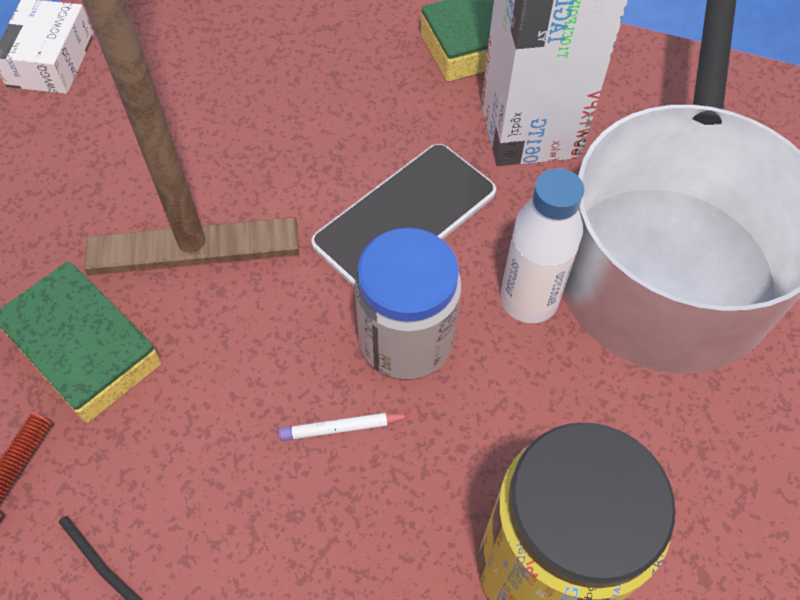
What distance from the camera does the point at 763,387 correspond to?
59.5cm

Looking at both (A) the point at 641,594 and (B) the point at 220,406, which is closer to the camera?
(A) the point at 641,594

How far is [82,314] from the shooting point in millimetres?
588

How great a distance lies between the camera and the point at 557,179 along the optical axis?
0.520 m

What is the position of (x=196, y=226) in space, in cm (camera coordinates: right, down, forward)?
(-14.9, -5.4, 61.5)

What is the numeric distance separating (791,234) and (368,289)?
31.8 cm

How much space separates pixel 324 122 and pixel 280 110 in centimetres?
4.1

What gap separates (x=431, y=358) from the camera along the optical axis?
571 mm

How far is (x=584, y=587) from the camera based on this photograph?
399 millimetres

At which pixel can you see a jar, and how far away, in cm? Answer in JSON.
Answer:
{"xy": [578, 518], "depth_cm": 40.0}

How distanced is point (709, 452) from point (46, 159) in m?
0.561

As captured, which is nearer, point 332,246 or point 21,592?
point 21,592

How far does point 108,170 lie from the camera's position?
2.261 feet

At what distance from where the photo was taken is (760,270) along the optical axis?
64.0 centimetres

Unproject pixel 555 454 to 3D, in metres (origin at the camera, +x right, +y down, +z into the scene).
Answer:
(0.077, 0.076, 0.416)

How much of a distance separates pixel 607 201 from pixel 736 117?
0.381ft

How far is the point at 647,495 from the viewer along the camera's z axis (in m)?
0.406

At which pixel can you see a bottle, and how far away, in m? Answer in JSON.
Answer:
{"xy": [543, 247], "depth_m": 0.538}

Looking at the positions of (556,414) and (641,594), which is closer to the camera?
(641,594)
